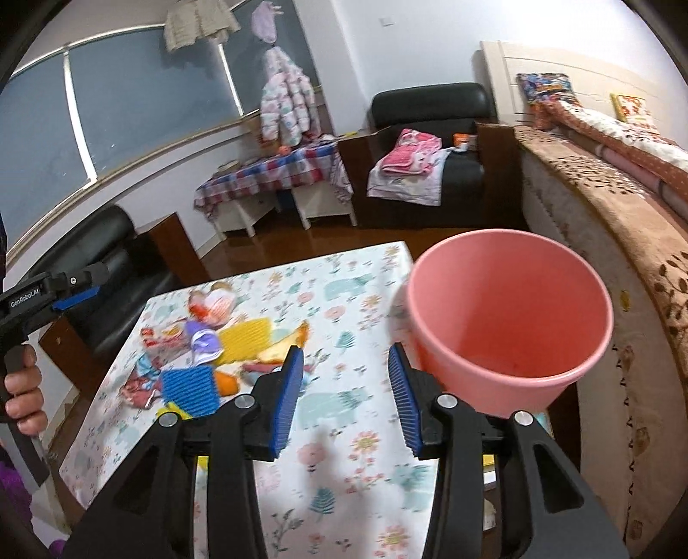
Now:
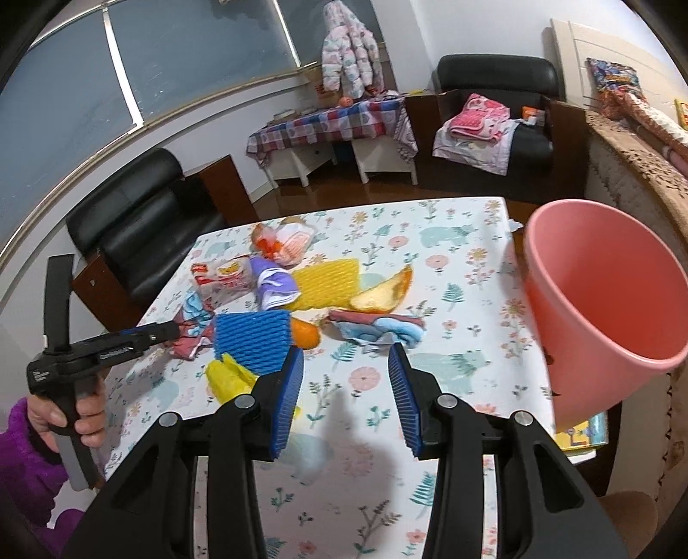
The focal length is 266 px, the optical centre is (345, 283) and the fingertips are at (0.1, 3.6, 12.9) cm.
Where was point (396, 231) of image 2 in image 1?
[304, 288]
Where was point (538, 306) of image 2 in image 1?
[419, 343]
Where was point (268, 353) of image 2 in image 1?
[201, 399]
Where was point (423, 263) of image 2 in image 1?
[323, 315]
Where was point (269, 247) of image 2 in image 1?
[199, 312]
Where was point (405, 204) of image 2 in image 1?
[314, 261]
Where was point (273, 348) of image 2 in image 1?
[204, 395]
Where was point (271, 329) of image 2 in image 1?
[201, 380]
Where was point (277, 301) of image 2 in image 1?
[205, 358]
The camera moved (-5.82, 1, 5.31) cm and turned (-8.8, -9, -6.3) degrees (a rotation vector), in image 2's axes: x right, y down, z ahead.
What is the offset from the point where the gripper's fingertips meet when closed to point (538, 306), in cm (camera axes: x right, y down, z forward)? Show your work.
Same point in image 1: (419, 343)
Lens distortion: too large to triangulate
Depth ≈ 17.3 cm
Right of the camera ≈ 15.7 cm
Down from the camera ≈ 1.8 cm
From the fingertips = (right, down, depth) − fingertips = (15.7, 1.8, 17.3) − (0.1, 3.6, 12.9) = (15.6, -1.8, 4.4) cm
Between the fingers? no
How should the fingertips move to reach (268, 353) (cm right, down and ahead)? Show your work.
Same point in image 1: (201, 399)
Lens distortion: too large to triangulate
Depth ≈ 20.6 cm
Right of the camera ≈ -6.3 cm
Down from the camera ≈ 5.7 cm
From the fingertips = (right, down, depth) − fingertips = (-6.3, 5.7, 20.6) − (0.1, 3.6, 12.9) = (-6.4, 2.1, 7.7) cm
Between the fingers? no
